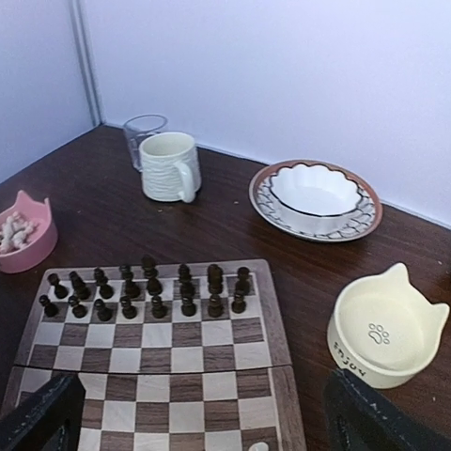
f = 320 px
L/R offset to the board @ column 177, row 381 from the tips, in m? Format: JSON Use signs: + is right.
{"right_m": -0.022}
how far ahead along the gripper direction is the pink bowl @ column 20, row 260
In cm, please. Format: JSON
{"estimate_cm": 28.6}
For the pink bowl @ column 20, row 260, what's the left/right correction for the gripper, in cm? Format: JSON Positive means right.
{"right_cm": -25.9}
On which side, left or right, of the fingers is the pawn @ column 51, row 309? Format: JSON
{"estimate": "left"}
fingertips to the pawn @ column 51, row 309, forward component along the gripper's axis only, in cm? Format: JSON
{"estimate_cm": 19.9}
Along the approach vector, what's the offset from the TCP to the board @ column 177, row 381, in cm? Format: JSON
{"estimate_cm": 12.7}
